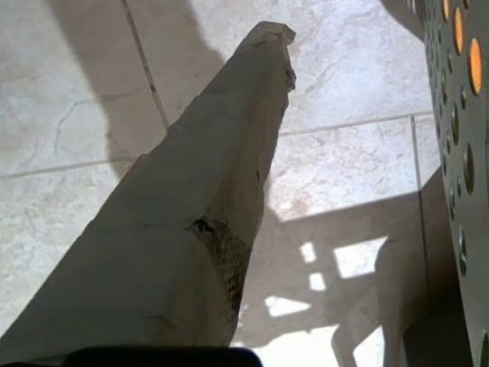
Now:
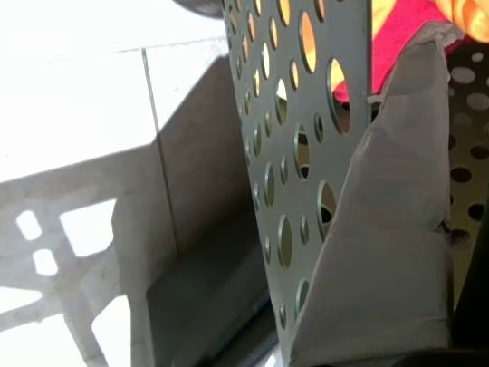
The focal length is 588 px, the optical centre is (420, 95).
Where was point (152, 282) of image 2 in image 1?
[407, 325]
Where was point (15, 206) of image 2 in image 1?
[301, 239]
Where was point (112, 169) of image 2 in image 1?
[379, 218]
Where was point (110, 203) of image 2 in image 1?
[374, 246]
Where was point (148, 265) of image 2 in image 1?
[403, 306]
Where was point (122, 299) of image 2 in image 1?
[379, 332]
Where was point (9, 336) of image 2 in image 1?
[289, 352]
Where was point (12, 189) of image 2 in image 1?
[299, 231]
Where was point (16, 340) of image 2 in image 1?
[294, 356]
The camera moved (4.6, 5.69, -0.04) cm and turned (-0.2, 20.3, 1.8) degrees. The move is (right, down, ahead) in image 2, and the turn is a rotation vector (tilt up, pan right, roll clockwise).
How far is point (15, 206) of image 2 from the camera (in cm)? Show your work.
Same point in image 1: (301, 239)
Lens distortion: too large to triangulate
Estimated depth ≈ 51.4 cm
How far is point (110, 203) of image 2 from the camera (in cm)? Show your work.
Same point in image 1: (374, 246)
Lens distortion: small
With the camera's turn undone = (374, 246) rotated by (0.2, -20.3, -1.8) degrees = (154, 263)
Parallax in y = 263 - 203 = 60 px
Pixels from centre = 263 - 95 = 168 px
Depth = (focal length · move down - pixels from centre · move ahead) / parallax = (588 · 5.69 - 168 · (-0.04)) / 60 = (3345.72 - (-6.72)) / 60 = 3352.44 / 60 = 55.9 cm
